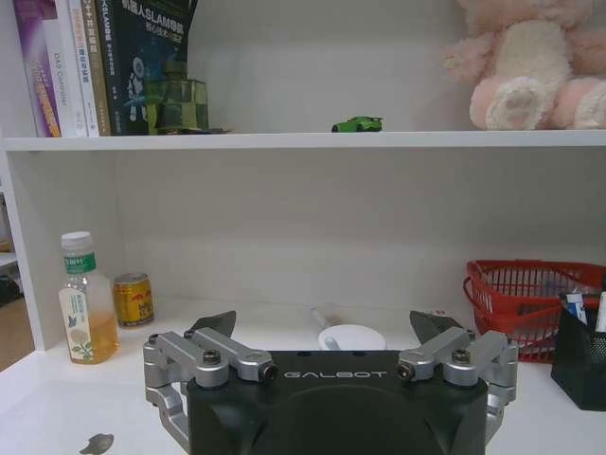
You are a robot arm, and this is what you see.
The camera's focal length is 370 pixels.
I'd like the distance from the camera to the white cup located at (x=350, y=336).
about 475 millimetres
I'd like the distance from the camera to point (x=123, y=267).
about 825 millimetres
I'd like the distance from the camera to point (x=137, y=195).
about 789 millimetres
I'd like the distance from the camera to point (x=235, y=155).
about 738 millimetres
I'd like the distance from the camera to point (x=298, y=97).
about 694 millimetres
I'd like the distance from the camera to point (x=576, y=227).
about 677 millimetres
